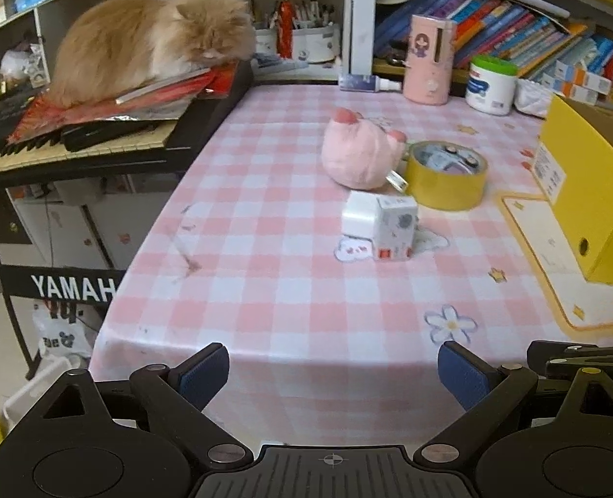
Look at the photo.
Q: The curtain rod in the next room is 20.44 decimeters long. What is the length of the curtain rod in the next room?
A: The curtain rod in the next room is 20.44 decimeters long.
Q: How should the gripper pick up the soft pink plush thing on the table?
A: Close the fingers gently around its round body, since it is soft and squeezes easily.
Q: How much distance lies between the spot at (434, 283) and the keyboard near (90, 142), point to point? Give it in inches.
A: 20.8 in
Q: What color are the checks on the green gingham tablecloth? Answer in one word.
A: Pink
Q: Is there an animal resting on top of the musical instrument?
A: Yes, a fluffy cat is resting on it.
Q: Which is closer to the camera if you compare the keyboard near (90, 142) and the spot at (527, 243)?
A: the spot at (527, 243)
